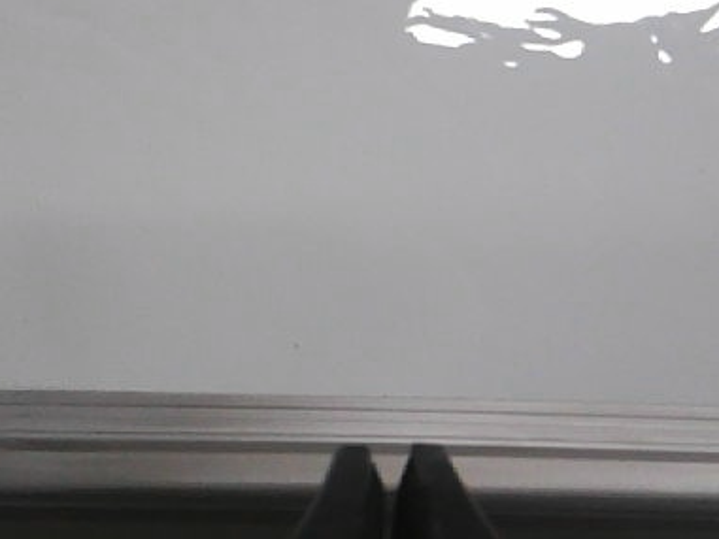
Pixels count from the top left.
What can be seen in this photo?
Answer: A glossy pale panel, metallic edging, dark gripper tips
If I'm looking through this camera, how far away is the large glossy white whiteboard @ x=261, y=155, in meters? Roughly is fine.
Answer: 0.19m
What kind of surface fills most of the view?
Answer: A smooth, shiny, pale grey surface
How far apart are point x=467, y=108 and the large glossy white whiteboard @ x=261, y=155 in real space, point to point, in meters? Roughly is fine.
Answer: 0.04m
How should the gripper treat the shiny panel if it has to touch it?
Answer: Touch it lightly and avoid dragging the fingertips, so the glossy surface isn't scratched.
